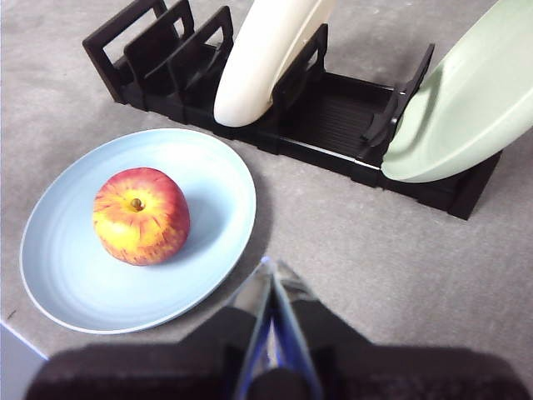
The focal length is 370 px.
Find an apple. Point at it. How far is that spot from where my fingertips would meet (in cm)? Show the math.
Where the fingertips would meet: at (272, 271), depth: about 13.4 cm
Apple: at (140, 216), depth: about 26.8 cm
Forward = object depth - fingertip depth = 26.8 - 13.4 = 13.4 cm
Right of the fingertips: about -9.4 cm
Down from the fingertips: about -1.4 cm
Straight-line distance = sqrt(forward^2 + right^2 + down^2) = sqrt(13.4^2 + (-9.4)^2 + (-1.4)^2) = 16.4 cm
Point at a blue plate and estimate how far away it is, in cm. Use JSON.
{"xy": [66, 266], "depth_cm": 32.0}
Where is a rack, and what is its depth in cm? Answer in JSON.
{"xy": [333, 117], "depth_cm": 39.0}
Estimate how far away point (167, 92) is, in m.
0.43
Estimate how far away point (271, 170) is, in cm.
36.5
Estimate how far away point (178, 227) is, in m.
0.28
